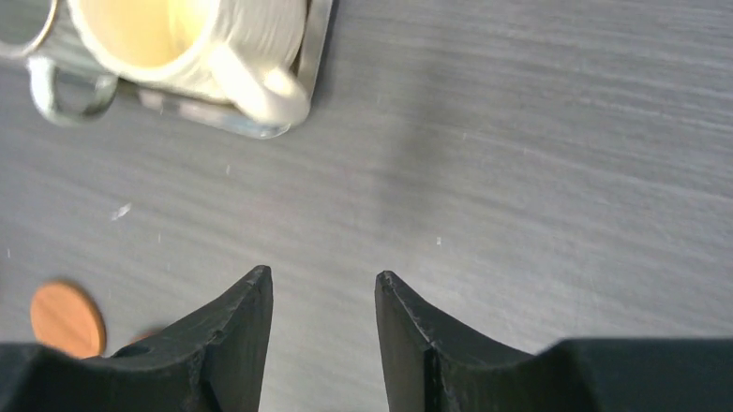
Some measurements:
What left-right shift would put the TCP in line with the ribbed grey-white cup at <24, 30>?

Left by 0.172 metres

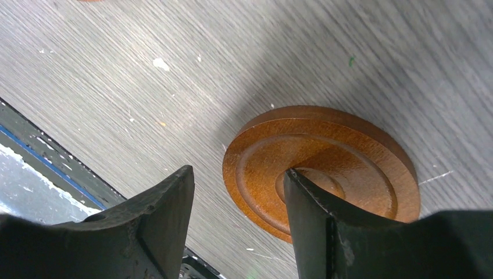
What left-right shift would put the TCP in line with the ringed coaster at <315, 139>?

Right by 0.038 metres

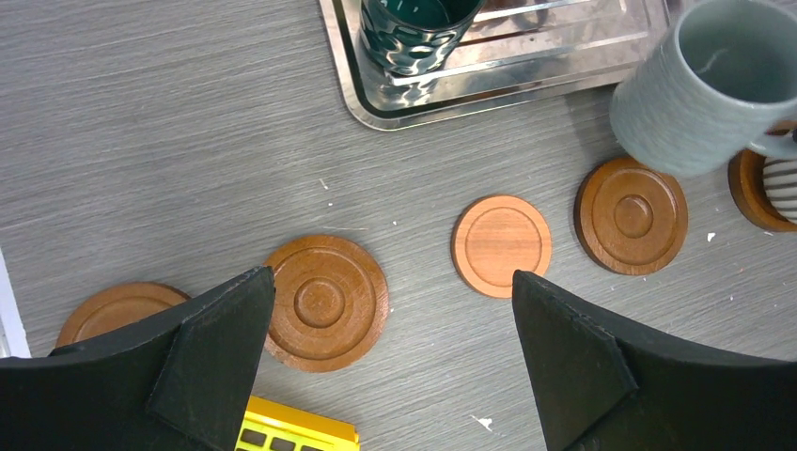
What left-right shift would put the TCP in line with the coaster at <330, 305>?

Left by 0.052 metres

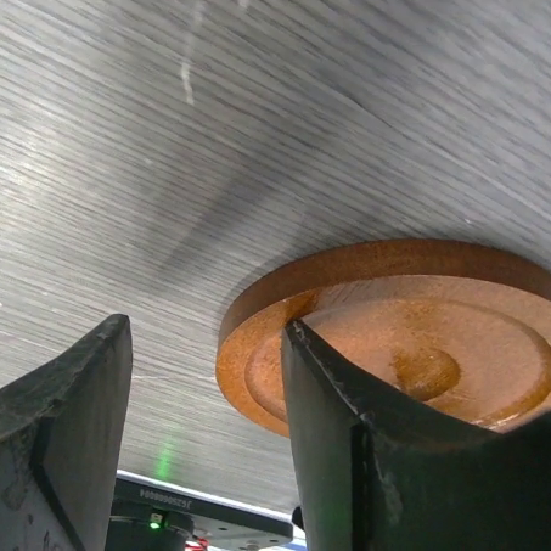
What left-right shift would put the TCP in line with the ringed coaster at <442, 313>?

Right by 0.063 metres

